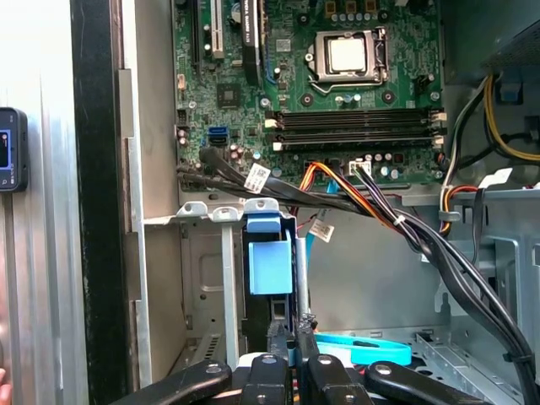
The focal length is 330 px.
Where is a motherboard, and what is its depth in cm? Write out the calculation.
Pixel: (289, 83)
Edge pixels: (176, 93), (440, 93)
Size in pixels = 440 − 176 = 264 px
Real size ≈ 24.3 cm
Distance = focal length × real size ÷ size in pixels = 330 × 24.3 ÷ 264 = 30.4 cm
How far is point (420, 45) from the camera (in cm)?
30.6
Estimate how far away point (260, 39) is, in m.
0.236
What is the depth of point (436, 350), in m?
0.291
